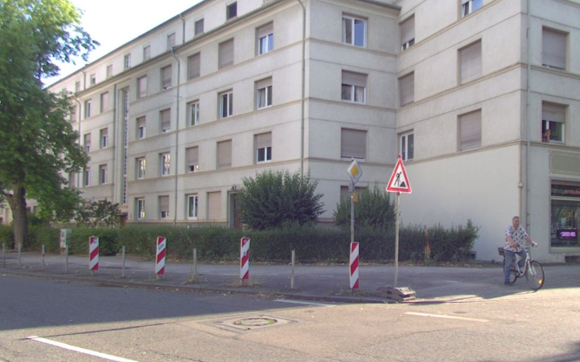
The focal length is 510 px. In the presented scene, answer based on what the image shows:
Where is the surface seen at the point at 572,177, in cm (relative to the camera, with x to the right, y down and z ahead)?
(1177, -19, 2013)

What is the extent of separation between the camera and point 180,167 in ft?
116

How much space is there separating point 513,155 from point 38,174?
26.8 metres

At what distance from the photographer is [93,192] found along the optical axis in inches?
1814

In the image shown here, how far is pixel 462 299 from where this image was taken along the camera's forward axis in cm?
1028

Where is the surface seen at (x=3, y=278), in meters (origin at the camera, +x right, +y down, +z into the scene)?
(-9.30, 3.15, 17.46)

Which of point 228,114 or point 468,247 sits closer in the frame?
point 468,247

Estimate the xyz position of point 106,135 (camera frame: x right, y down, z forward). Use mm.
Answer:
(-15342, -3676, 45003)

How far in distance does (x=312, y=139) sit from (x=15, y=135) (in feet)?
56.8

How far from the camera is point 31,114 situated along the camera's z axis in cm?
2982

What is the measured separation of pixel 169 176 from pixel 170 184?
0.56 metres

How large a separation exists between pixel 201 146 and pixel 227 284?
20.9m

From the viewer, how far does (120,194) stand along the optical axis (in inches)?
1686

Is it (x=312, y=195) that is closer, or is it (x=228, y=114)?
(x=312, y=195)

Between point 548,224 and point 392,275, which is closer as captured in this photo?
point 392,275

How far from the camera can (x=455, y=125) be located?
75.5 feet

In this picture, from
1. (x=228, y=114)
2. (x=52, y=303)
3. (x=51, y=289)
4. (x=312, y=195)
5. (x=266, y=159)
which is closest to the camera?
(x=52, y=303)

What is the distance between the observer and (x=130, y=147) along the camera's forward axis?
41080mm

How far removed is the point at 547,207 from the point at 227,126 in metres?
18.8

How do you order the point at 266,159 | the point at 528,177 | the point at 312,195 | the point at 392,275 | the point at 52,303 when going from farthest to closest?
1. the point at 266,159
2. the point at 312,195
3. the point at 528,177
4. the point at 392,275
5. the point at 52,303

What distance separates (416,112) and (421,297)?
1682cm

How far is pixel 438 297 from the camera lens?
1073cm

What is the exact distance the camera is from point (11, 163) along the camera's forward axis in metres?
30.6
